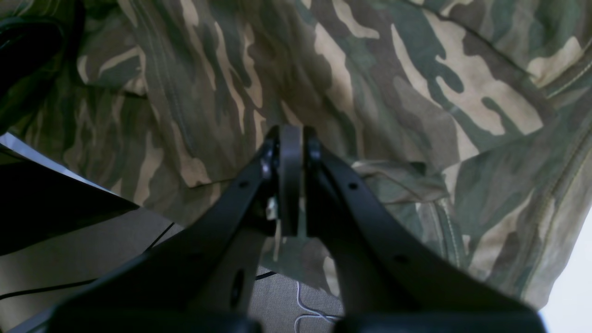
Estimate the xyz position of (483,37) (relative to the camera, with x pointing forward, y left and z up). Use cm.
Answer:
(13.0, -9.6, 6.7)

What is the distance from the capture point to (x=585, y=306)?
0.139 m

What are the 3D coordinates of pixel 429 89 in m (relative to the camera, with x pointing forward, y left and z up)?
(0.141, -0.074, 0.043)

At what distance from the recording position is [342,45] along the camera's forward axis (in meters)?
0.148

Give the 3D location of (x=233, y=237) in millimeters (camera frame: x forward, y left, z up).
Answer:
(64, 16, -18)

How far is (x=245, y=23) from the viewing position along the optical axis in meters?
0.163

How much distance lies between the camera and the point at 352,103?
14.8cm

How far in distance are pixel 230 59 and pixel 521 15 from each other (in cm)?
16.3

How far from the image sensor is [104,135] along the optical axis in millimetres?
216

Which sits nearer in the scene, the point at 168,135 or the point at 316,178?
the point at 316,178

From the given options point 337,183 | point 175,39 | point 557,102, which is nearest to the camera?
point 337,183

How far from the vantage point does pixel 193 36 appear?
17.3 cm

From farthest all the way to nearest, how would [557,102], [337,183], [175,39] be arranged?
[175,39] > [557,102] > [337,183]

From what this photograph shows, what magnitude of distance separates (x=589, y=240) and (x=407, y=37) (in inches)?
5.78

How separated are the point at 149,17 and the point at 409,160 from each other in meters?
0.203

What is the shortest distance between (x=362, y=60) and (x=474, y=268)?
140 mm

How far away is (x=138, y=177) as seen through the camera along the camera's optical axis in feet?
0.684

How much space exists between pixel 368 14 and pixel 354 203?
122 mm

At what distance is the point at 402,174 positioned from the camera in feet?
0.501

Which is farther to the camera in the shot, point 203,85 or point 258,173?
point 203,85

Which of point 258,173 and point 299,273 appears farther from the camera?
point 299,273

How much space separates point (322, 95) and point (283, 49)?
0.038 metres

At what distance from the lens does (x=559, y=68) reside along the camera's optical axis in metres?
0.123
